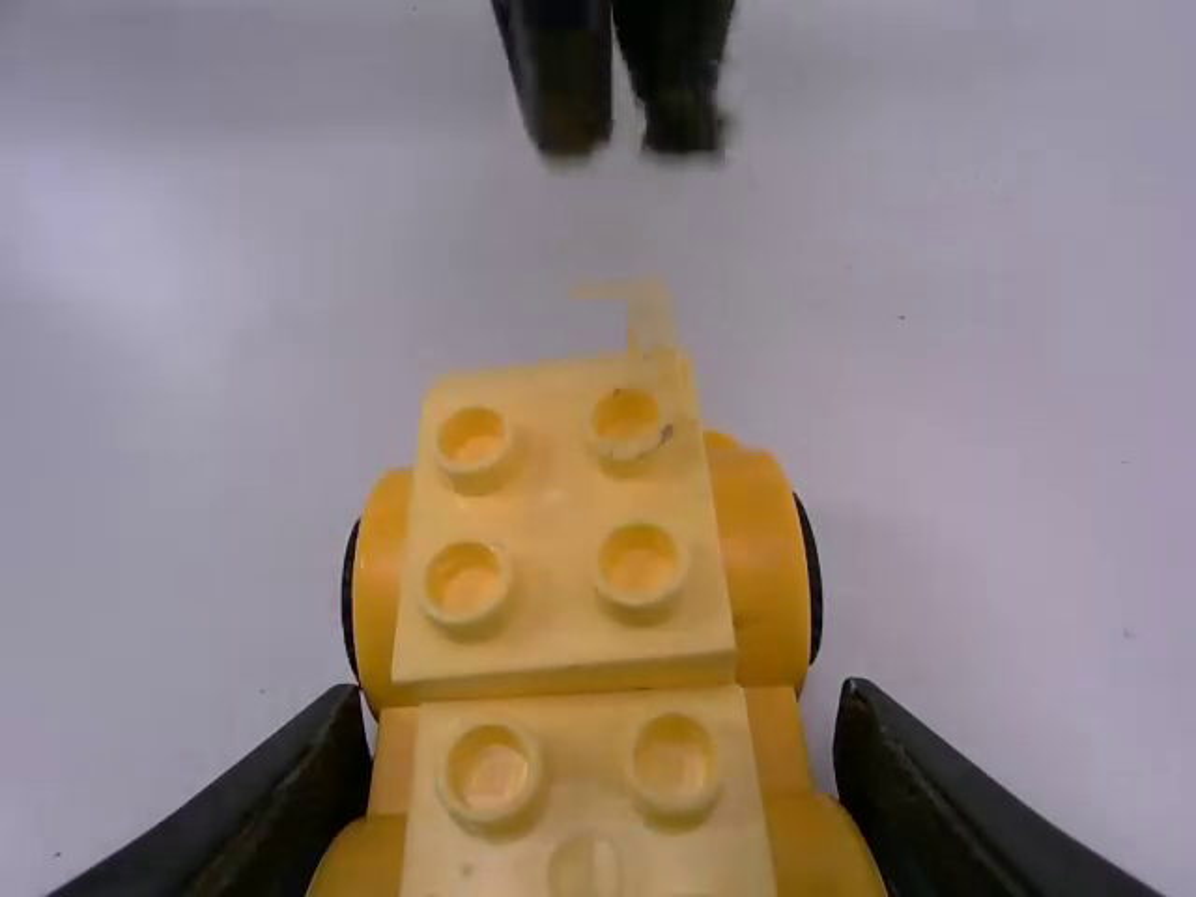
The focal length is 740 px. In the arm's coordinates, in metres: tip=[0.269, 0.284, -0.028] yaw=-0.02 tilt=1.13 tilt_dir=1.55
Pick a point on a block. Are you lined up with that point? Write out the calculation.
Block: pixel (612, 795)
Going straight down, the gripper lands at: (605, 726)
Offset right in the picture ≈ 0.000 m
Offset up in the picture ≈ -0.015 m
Picture right, in the arm's axes = (cos(yaw), sin(yaw)) = (cos(-0.02), sin(-0.02)) = (1.000, -0.020)
Picture up, in the arm's axes = (-sin(yaw), cos(yaw)) = (0.020, 1.000)
Move = offset right × picture right + offset up × picture up = 0.000 × (1.000, -0.020) + (-0.015) × (0.020, 1.000) = (0.000, -0.015) m
Target = tip + move = (0.269, 0.284) + (0.000, -0.015) = (0.269, 0.269) m
Distance to move = √(0.000² + (-0.015)²) = 0.015 m
Lined up (within 0.02 m)? 0.015 < 0.02, so yes
